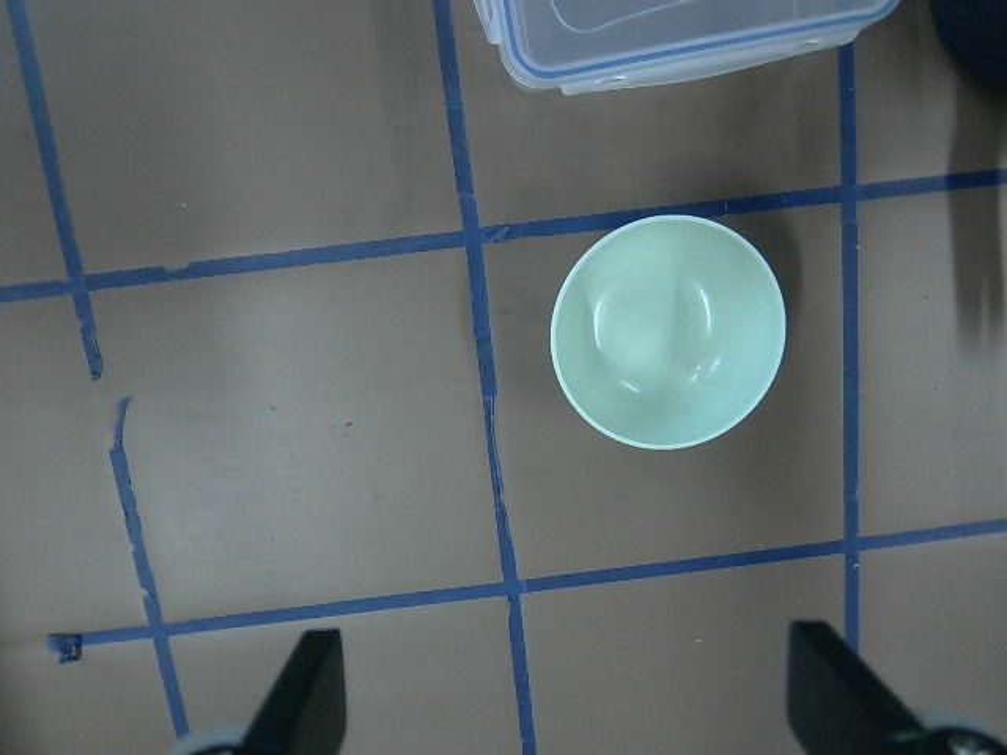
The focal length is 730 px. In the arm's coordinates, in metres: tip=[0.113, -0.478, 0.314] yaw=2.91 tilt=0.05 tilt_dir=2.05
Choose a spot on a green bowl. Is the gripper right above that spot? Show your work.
Green bowl: pixel (666, 334)
Where the gripper would land: (509, 392)
Offset right in the image ≈ 0.101 m
Offset up in the image ≈ 0.036 m
Image right, in the arm's axes = (cos(yaw), sin(yaw)) = (cos(2.91), sin(2.91)) = (-0.973, 0.230)
Image up, in the arm's axes = (-sin(yaw), cos(yaw)) = (-0.230, -0.973)
Move = offset right × image right + offset up × image up = 0.101 × (-0.973, 0.230) + 0.036 × (-0.230, -0.973) = (-0.107, -0.012) m
Goal = tip + move = (0.113, -0.478) + (-0.107, -0.012) = (0.006, -0.490) m
Distance to move = √((-0.107)² + (-0.012)²) = 0.108 m
Lined up (within 0.02 m)? 0.108 ≥ 0.02, so no
